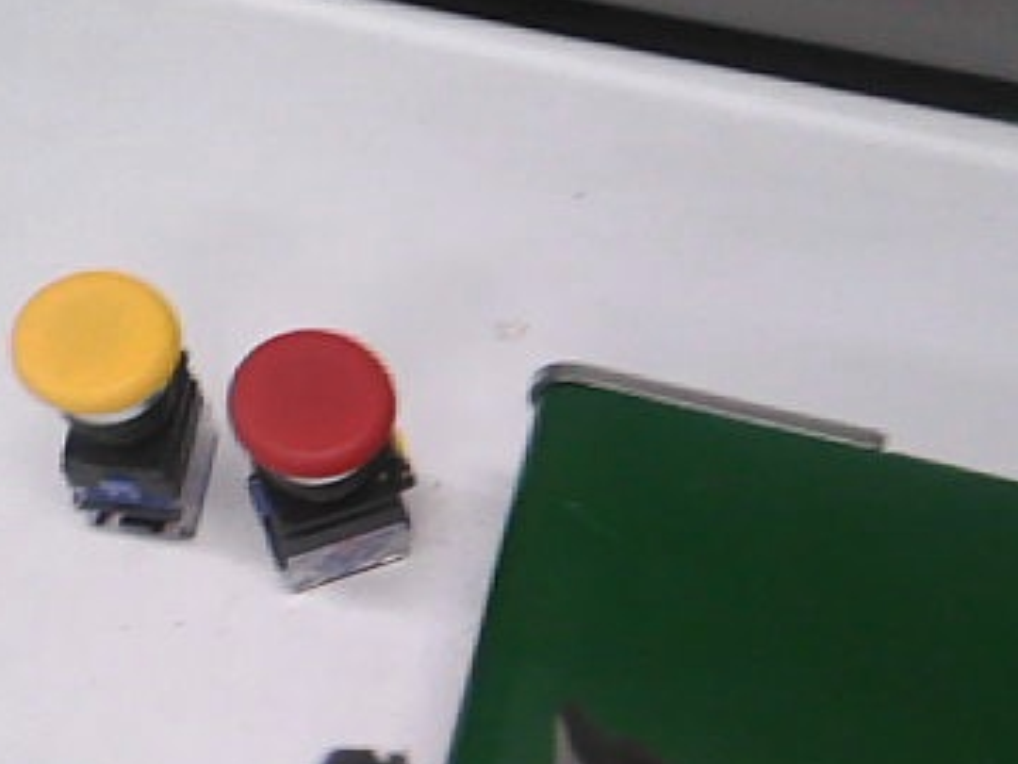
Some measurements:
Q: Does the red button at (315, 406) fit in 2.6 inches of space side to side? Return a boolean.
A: true
